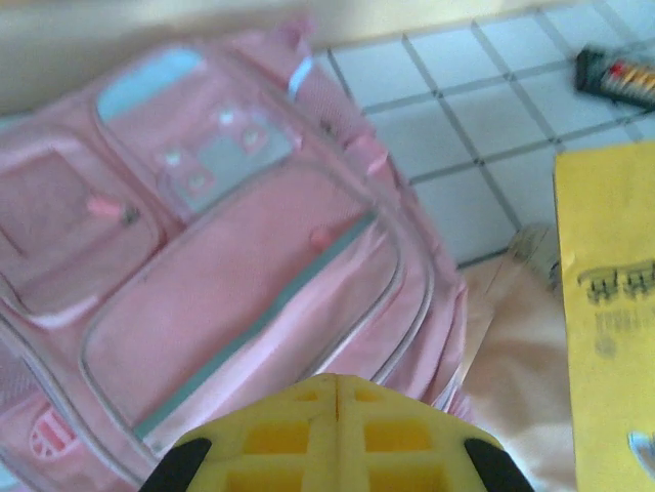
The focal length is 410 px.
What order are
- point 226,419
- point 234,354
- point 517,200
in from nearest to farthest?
point 226,419
point 234,354
point 517,200

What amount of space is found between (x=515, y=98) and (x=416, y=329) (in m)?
0.345

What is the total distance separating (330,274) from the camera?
0.285 metres

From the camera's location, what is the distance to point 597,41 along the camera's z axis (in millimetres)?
524

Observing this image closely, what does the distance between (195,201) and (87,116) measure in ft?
0.476

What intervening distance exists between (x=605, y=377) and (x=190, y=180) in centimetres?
30.2

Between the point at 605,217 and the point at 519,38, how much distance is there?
406 mm

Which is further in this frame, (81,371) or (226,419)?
(81,371)

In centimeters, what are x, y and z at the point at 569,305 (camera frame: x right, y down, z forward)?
(13.0, 3.1, 21.3)

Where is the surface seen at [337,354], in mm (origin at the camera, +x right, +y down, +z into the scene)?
(8, 69, 265)

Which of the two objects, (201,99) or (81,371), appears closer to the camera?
(81,371)

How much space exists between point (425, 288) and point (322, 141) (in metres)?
0.152

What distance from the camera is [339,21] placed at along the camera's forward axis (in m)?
0.456

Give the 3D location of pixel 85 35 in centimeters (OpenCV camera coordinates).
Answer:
(-22.6, -20.0, 37.7)

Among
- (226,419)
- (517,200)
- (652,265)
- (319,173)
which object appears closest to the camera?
(226,419)

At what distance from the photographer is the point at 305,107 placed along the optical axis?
1.237ft

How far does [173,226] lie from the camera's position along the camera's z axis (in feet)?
0.993

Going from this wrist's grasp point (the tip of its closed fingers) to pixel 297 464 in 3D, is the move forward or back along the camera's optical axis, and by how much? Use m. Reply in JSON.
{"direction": "back", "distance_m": 0.035}

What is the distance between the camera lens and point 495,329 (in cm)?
34.2

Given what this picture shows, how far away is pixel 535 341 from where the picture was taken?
33.8cm

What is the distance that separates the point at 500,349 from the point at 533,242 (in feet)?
0.337

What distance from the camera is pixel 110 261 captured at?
29.2 centimetres

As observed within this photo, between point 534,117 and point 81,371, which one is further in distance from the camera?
point 534,117

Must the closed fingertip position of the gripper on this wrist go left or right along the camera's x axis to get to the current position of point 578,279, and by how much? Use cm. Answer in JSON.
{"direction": "right", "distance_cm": 13.3}

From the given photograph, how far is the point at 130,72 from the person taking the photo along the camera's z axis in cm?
37.9

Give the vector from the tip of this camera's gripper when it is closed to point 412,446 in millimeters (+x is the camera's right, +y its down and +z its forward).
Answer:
(14, 1, -21)

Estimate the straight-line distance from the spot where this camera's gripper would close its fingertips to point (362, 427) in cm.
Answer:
2.6
